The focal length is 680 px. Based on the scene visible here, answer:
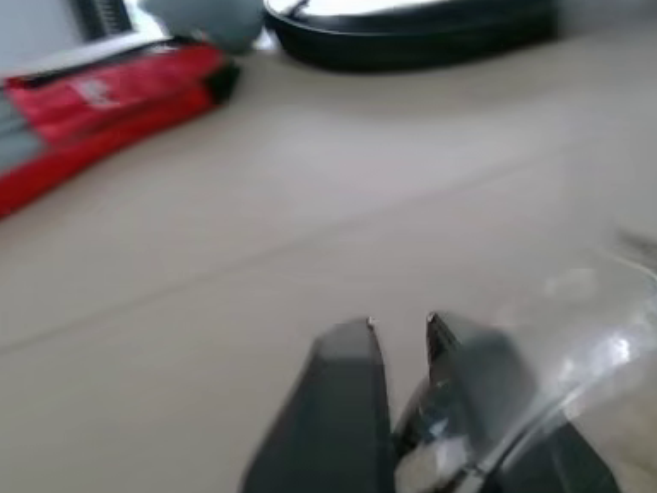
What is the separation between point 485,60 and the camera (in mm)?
340

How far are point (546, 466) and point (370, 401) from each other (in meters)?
0.019

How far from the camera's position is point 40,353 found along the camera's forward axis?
0.194 m

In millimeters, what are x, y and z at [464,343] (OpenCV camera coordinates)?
(18, 12, 86)

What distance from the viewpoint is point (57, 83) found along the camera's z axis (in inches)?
14.90

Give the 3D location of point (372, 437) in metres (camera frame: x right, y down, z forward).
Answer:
(0.004, 0.019, 0.066)

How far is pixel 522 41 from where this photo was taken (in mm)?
352

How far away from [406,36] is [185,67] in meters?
0.113

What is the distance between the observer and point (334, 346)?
0.085 metres

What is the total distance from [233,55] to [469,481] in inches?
15.60

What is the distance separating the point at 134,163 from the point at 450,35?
167 mm

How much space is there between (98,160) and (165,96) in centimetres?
4.8

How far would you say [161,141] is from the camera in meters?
0.327

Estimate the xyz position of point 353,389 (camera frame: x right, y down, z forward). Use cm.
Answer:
(0.3, 1.6, 7.4)

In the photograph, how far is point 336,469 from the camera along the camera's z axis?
0.206 feet

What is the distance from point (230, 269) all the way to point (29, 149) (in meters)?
0.152

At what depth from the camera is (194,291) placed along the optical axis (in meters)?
0.204

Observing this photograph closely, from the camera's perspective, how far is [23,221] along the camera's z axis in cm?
27.9
